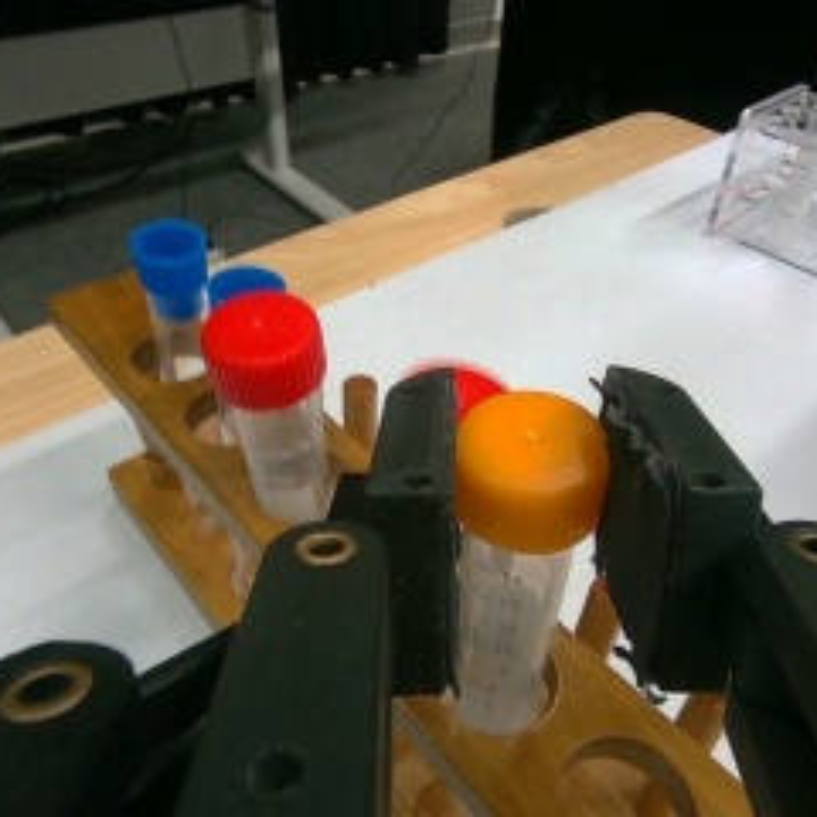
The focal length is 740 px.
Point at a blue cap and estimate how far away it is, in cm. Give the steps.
Position in the image: (165, 243)
Edge pixels: (168, 219), (168, 318)
Size in the image = 318 - 219 = 99 px
Actual size ≈ 2.3 cm
Distance from the camera = focal length × actual size / size in the image = 740 × 2.3 / 99 = 17.2 cm
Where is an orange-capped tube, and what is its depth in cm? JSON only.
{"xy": [532, 461], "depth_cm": 9.1}
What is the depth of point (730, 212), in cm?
43.2
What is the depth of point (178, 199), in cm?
172.5
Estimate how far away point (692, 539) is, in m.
0.075
